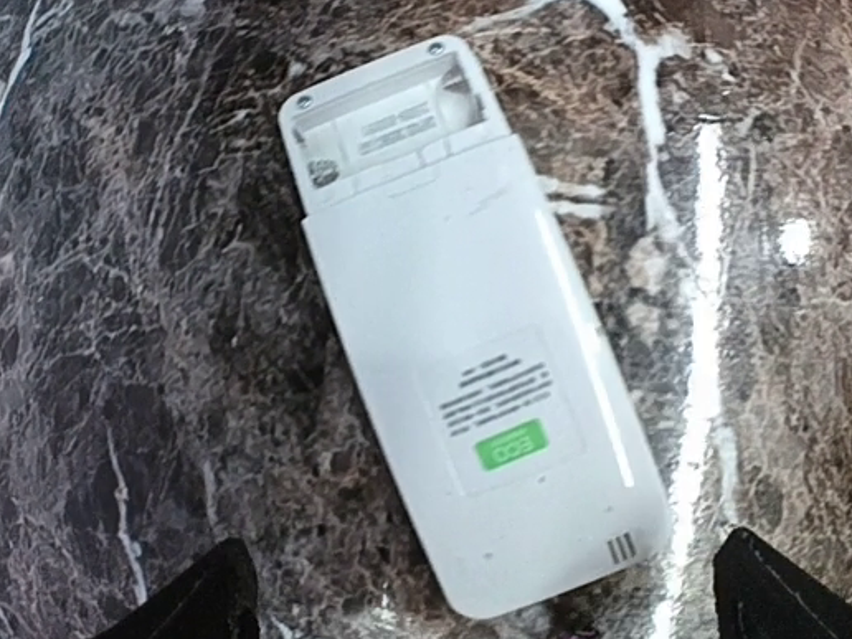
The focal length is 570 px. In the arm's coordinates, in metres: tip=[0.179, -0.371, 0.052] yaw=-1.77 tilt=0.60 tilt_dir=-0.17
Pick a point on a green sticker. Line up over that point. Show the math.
Green sticker: at (524, 440)
Going straight down, the gripper lands at: (489, 540)
Offset right in the picture ≈ 0.008 m
Offset up in the picture ≈ 0.023 m
Picture right, in the arm's axes = (cos(yaw), sin(yaw)) = (cos(-1.77), sin(-1.77)) = (-0.198, -0.980)
Picture up, in the arm's axes = (-sin(yaw), cos(yaw)) = (0.980, -0.198)
Move = offset right * picture right + offset up * picture up = 0.008 * (-0.198, -0.980) + 0.023 * (0.980, -0.198) = (0.021, -0.012) m
Target = tip + move = (0.179, -0.371) + (0.021, -0.012) = (0.200, -0.383) m
Distance to move = sqrt(0.021^2 + (-0.012)^2) = 0.024 m
Lined up before the move (within 0.02 m)? 0.024 >= 0.02, so no
